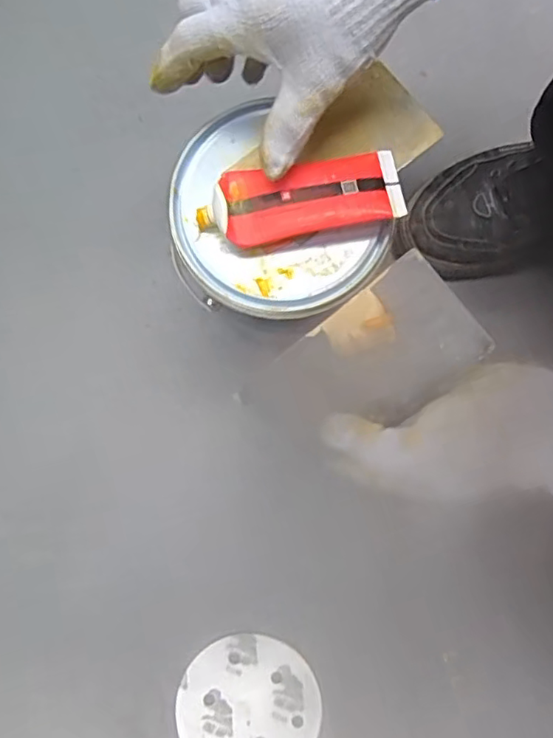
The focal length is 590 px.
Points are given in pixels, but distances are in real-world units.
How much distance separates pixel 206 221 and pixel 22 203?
0.284m

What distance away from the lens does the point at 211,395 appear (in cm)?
54.8

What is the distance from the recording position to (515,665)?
51.7 centimetres

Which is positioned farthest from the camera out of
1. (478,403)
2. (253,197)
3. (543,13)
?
(543,13)

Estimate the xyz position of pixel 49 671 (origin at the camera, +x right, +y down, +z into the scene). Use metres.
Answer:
(-0.194, 0.258, 0.543)

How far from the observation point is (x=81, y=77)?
1.930ft

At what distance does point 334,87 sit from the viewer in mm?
328

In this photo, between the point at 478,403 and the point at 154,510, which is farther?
the point at 154,510

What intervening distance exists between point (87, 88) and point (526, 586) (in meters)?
0.631

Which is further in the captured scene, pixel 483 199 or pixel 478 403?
pixel 483 199

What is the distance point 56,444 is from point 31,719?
0.231 metres

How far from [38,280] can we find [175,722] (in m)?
0.411

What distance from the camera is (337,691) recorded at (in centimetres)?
52.0

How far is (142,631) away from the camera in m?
0.541

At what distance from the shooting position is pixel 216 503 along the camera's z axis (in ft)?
1.807

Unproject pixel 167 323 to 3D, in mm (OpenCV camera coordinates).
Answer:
(-103, -44, 569)

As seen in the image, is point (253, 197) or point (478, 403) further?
point (253, 197)

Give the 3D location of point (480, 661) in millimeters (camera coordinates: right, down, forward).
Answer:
(175, 250, 519)

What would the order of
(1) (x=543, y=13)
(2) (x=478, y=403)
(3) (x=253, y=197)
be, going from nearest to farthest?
(2) (x=478, y=403), (3) (x=253, y=197), (1) (x=543, y=13)

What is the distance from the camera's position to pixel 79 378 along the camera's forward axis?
0.566m

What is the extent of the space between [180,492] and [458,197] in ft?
1.194

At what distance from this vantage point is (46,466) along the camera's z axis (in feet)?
1.818

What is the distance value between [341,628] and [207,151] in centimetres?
41.1
